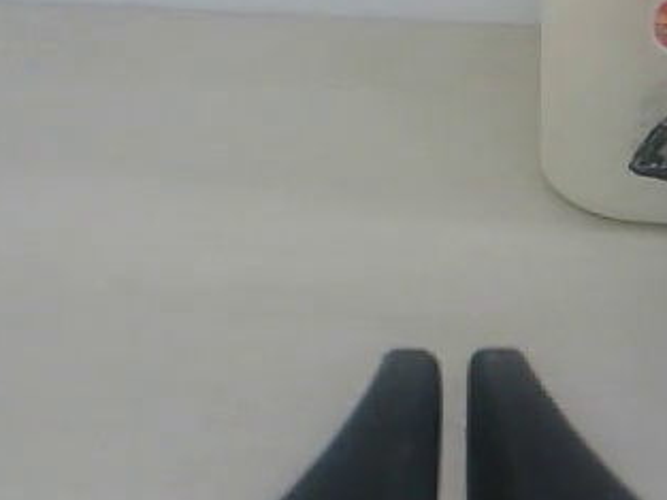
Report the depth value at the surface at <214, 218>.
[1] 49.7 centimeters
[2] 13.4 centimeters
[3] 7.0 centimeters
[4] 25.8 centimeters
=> 1
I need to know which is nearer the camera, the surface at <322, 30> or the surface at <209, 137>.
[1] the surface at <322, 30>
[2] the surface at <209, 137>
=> 2
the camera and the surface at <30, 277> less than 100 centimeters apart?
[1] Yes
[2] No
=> 1
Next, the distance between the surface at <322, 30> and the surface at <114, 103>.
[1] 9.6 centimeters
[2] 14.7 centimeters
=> 2
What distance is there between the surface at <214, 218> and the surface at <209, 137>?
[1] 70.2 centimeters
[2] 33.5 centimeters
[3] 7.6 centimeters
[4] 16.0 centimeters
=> 3
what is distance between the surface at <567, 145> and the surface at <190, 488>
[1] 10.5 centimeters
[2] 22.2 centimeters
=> 2
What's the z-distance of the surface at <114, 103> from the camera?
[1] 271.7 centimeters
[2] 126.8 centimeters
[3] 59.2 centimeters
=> 3
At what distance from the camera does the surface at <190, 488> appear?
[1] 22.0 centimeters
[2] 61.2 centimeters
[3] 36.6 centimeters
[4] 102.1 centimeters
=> 3
